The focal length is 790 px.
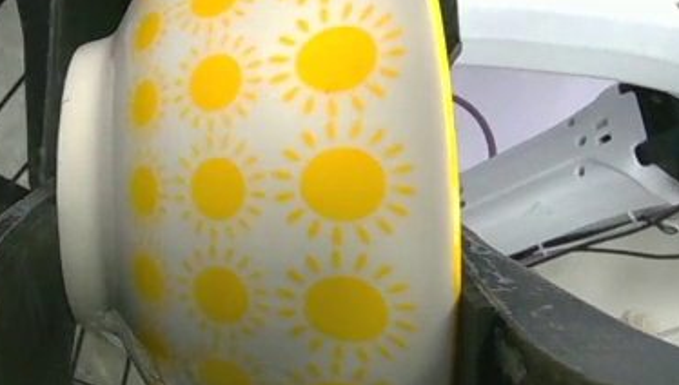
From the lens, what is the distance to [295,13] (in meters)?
0.105

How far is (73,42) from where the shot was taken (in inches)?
6.68

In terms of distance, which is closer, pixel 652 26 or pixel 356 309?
pixel 356 309

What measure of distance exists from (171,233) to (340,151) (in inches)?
1.10

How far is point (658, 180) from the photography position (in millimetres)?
426

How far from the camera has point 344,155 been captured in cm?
9.9

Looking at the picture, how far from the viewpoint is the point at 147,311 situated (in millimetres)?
115

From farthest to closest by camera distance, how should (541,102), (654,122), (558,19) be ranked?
(541,102)
(654,122)
(558,19)

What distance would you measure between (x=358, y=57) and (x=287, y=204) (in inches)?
0.82

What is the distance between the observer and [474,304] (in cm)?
9.4

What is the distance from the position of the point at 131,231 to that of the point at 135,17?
34mm

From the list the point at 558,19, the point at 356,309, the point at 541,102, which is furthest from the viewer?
the point at 541,102

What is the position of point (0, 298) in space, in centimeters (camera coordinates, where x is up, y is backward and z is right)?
(-1.3, -9.2, -4.0)

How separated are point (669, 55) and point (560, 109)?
1.566 ft

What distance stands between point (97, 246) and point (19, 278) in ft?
0.069

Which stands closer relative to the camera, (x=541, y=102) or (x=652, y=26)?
(x=652, y=26)

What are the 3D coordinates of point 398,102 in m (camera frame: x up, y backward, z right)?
(0.011, -0.097, 0.007)

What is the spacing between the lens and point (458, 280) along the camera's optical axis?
0.098 metres

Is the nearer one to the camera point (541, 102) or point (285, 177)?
point (285, 177)

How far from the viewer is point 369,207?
98mm

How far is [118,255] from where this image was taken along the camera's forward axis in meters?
0.117

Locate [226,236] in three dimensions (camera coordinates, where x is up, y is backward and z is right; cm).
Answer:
(-0.6, -10.5, -1.5)
